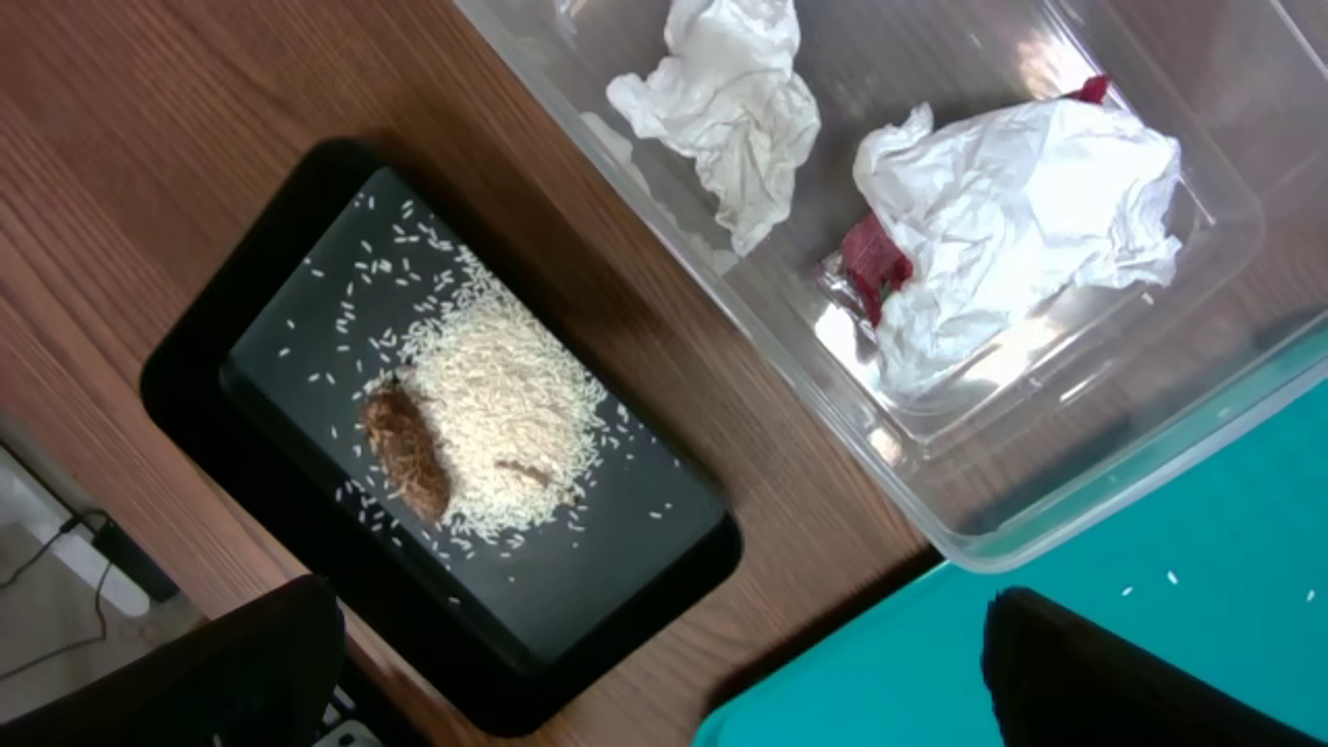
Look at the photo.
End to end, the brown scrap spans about 0.07 m.
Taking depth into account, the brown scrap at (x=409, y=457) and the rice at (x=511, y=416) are 0.06 m apart.
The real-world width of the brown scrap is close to 0.03 m.
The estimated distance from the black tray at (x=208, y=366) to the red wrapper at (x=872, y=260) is 0.34 m.
